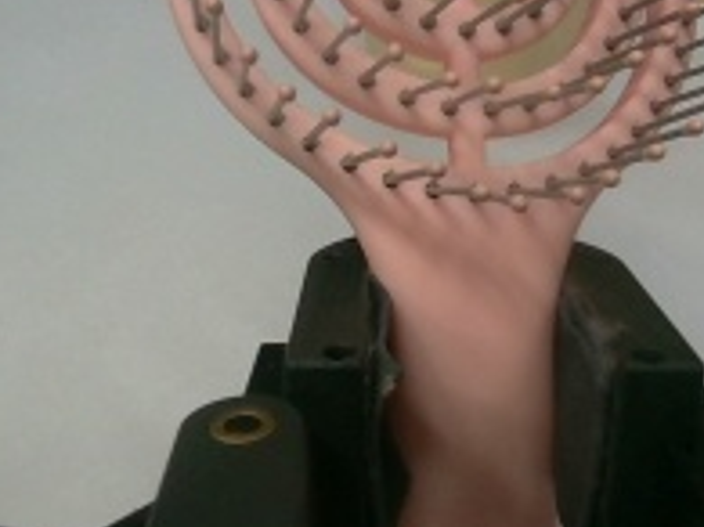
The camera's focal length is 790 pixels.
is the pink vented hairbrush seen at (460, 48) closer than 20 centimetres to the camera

Yes

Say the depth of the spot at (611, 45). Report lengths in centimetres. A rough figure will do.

8 centimetres

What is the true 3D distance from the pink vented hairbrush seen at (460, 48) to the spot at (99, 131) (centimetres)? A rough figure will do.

30 centimetres

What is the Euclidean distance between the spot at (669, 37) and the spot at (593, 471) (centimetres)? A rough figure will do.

4 centimetres

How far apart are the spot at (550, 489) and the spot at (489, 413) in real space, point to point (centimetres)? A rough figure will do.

1 centimetre

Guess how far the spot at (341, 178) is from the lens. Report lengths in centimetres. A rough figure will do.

8 centimetres

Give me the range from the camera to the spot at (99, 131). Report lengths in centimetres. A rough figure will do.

35 centimetres

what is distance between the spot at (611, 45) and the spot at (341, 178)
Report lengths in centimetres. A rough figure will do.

3 centimetres

